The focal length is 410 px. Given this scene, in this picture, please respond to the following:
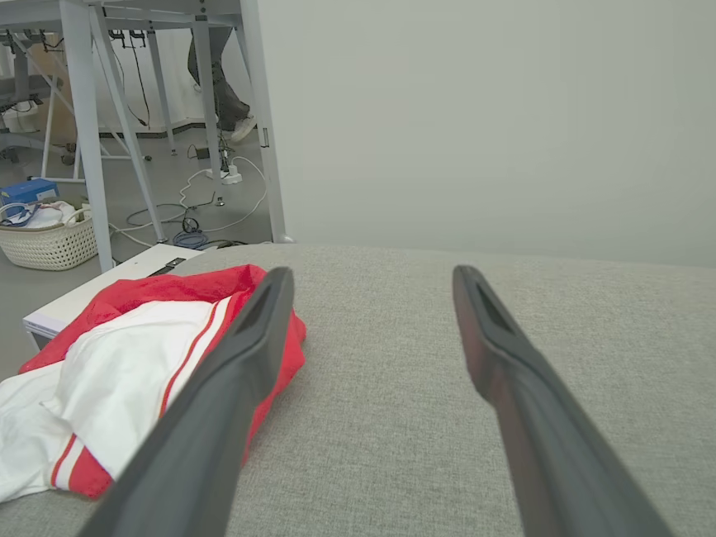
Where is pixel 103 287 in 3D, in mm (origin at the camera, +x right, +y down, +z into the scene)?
(-515, 38, 804)

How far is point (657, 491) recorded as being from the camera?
221mm

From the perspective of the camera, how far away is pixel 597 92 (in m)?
0.566

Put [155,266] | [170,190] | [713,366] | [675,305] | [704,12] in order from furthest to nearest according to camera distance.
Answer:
[170,190] → [155,266] → [704,12] → [675,305] → [713,366]

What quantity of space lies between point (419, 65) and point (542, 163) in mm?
248

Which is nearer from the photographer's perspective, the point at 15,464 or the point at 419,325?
the point at 15,464

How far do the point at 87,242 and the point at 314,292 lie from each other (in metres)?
1.162

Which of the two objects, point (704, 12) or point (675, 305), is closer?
point (675, 305)

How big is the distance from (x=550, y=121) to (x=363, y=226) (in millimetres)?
355

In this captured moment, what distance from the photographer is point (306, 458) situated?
25.1cm

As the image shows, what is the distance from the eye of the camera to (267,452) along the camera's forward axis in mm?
255

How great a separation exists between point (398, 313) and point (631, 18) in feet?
1.699

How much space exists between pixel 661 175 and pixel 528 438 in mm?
716

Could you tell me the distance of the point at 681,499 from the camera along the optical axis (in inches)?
8.51

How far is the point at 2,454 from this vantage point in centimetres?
24.7

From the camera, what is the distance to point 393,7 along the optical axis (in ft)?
1.864

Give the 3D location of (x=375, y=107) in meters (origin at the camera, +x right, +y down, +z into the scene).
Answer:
(0.028, -0.262, 0.646)

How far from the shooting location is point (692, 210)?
24.37 inches

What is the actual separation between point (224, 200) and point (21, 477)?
65.70 inches

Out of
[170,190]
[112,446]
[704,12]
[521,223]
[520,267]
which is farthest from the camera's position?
[170,190]

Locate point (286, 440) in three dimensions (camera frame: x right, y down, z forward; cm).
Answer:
(-4.6, 11.1, 26.1)

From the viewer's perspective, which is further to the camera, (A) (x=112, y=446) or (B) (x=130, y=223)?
(B) (x=130, y=223)

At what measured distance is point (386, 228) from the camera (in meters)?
0.754
